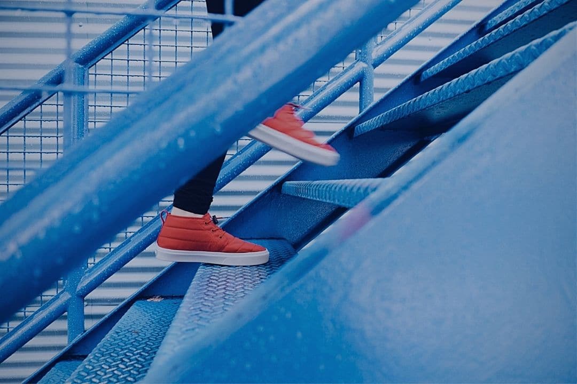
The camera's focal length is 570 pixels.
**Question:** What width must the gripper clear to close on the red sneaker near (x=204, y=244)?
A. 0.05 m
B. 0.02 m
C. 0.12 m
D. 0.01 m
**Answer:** C.

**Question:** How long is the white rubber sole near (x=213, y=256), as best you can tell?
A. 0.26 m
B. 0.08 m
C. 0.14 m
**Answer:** A.

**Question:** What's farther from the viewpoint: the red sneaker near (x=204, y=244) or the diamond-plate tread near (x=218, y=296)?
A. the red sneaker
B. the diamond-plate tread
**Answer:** A.

